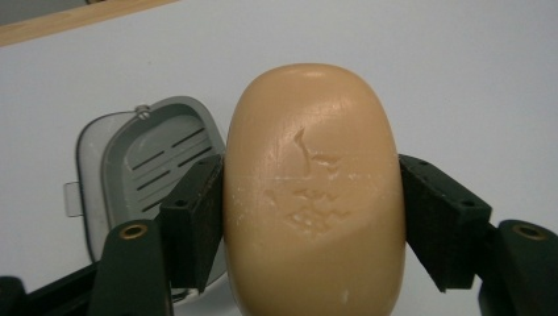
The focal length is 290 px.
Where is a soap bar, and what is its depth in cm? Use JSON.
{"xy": [315, 213], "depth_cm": 7.7}
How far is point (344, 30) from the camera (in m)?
0.31
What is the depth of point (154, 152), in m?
0.20
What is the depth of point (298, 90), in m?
0.09
